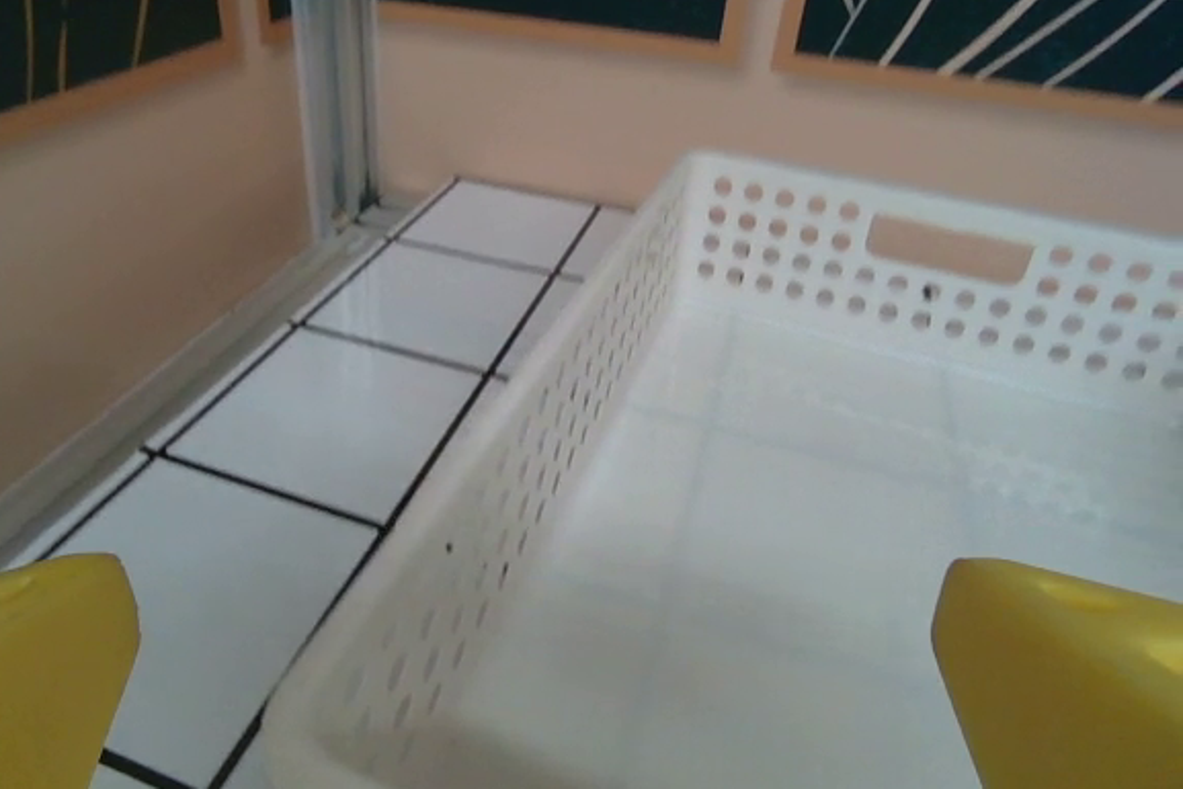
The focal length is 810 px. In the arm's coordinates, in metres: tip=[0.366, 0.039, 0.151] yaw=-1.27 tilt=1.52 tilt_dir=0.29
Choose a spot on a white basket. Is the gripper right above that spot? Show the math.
White basket: pixel (798, 339)
Going straight down, the gripper lands: below the image
Error right in the image ≈ 0.141 m
Error up in the image ≈ 0.271 m
Image right, in the arm's axes = (cos(yaw), sin(yaw)) = (cos(-1.27), sin(-1.27)) = (0.296, -0.955)
Image up, in the arm's axes = (-sin(yaw), cos(yaw)) = (0.955, 0.296)
Move = error right × image right + error up × image up = 0.141 × (0.296, -0.955) + 0.271 × (0.955, 0.296) = (0.301, -0.054) m
New position = tip + move = (0.366, 0.039) + (0.301, -0.054) = (0.667, -0.015) m
Distance to move = √(0.301² + (-0.054)²) = 0.306 m
Lined up (within 0.02 m)? 0.306 ≥ 0.02, so no
